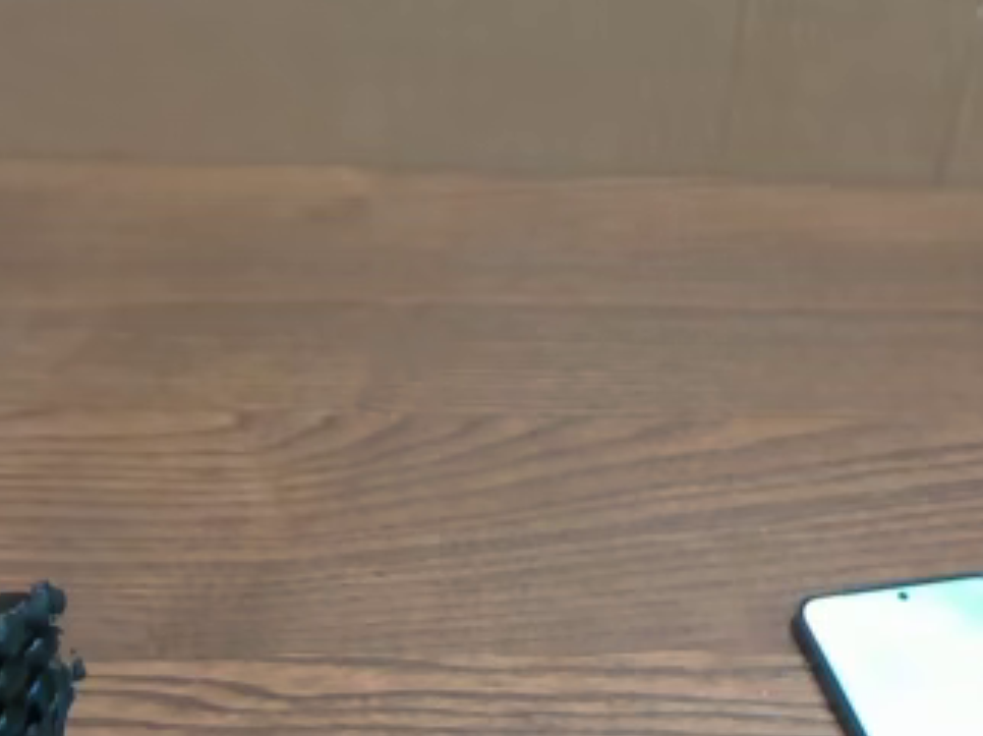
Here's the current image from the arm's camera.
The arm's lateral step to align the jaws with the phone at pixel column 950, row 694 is 122 millimetres to the right.
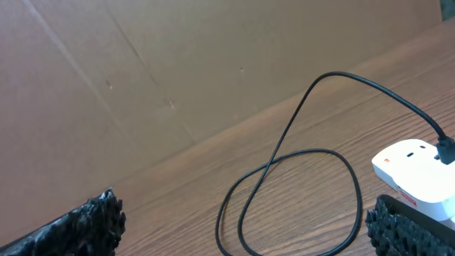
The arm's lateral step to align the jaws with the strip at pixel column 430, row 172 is 156 millimetres to the right.
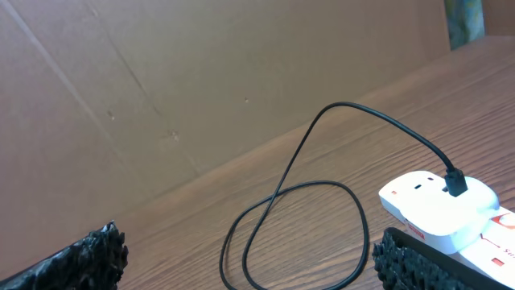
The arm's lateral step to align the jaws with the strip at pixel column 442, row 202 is 160 millimetres to the right.
